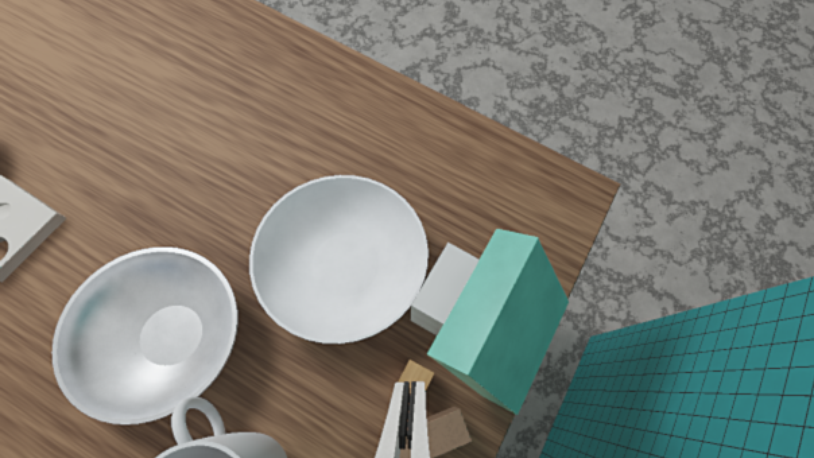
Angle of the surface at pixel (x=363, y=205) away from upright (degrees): 51°
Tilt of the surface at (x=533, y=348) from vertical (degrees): 35°
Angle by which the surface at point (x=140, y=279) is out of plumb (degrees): 51°
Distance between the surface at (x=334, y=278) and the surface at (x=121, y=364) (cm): 24.1 centimetres
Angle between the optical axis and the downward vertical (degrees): 21°
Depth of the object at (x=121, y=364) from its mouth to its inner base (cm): 4.6 centimetres
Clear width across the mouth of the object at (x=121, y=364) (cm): 17.0 centimetres
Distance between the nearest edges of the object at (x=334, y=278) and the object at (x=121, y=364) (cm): 2.1 centimetres
